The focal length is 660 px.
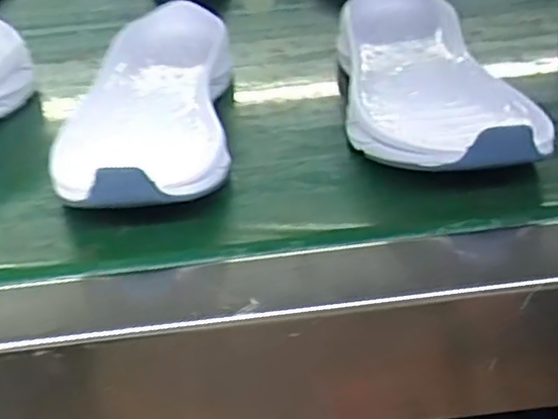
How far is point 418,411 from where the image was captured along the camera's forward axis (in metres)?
0.664

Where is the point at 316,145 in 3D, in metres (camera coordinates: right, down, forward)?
(0.020, -0.034, 0.354)

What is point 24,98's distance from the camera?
42.2 cm

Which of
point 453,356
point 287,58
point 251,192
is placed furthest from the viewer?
point 453,356

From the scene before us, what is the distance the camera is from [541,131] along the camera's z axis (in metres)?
0.303

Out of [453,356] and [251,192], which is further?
[453,356]

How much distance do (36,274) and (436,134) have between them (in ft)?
0.655

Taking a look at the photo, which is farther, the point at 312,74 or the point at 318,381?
the point at 318,381

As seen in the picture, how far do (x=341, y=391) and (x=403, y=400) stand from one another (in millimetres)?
68

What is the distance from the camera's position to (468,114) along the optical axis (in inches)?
13.50

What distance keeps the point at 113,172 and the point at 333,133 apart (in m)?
0.135

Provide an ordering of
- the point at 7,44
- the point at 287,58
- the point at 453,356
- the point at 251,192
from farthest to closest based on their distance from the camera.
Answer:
the point at 453,356 → the point at 287,58 → the point at 7,44 → the point at 251,192

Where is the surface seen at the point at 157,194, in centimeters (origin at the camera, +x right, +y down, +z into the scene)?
(-5.2, -0.7, 28.3)

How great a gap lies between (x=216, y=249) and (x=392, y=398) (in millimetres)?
443

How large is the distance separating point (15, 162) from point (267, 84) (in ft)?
0.535

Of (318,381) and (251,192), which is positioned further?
(318,381)

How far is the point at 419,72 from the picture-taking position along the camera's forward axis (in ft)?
1.260

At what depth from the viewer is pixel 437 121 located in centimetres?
34.4

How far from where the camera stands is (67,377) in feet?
2.265

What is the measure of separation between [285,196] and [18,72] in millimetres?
204

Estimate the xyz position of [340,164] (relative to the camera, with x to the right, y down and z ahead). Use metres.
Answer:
(0.031, -0.023, 0.345)

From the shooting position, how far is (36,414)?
0.679m

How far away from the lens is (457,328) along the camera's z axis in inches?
24.18
